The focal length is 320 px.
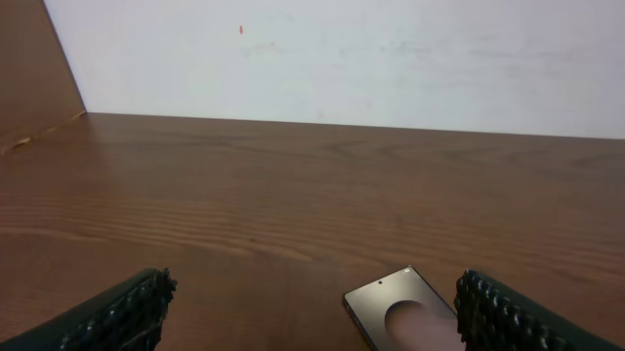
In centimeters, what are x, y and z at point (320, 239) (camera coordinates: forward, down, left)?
(34.5, 6.9, -0.6)

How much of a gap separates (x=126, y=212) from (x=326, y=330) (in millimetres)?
280

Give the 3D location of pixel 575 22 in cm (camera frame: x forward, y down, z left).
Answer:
(49.1, -23.9, -40.7)

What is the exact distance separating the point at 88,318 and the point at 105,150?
0.54 metres

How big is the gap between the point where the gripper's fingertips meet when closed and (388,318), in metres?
0.19

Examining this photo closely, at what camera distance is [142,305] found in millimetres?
86

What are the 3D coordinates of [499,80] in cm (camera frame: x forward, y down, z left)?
(54.5, -16.5, -32.0)

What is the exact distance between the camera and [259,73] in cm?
57.9

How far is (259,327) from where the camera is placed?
258mm

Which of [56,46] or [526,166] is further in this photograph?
[56,46]

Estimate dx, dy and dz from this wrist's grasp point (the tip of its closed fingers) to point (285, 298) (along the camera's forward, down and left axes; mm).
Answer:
(185, 76, 25)

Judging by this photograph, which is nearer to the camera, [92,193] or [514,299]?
[514,299]

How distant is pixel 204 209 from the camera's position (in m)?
0.39

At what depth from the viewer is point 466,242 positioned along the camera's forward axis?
344 millimetres

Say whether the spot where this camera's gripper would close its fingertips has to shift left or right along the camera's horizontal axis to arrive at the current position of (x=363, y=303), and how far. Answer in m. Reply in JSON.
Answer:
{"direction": "right", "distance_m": 0.042}

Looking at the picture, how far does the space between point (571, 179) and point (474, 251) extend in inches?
9.92

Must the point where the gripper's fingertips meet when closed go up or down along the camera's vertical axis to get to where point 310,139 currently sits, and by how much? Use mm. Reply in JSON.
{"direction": "up", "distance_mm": 96}

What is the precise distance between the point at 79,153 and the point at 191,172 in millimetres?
206

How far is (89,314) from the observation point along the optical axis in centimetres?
6.7

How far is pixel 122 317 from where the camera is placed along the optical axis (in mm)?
78

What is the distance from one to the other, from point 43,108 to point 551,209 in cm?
82.4

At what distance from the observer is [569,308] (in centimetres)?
27.6

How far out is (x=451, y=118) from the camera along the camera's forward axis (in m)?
0.59

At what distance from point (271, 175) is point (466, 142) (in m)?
0.35

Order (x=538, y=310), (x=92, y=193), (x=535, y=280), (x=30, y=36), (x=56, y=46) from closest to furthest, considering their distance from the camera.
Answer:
(x=538, y=310), (x=535, y=280), (x=92, y=193), (x=30, y=36), (x=56, y=46)

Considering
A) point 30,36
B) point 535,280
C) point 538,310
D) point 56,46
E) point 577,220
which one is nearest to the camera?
point 538,310

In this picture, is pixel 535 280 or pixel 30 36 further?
pixel 30 36
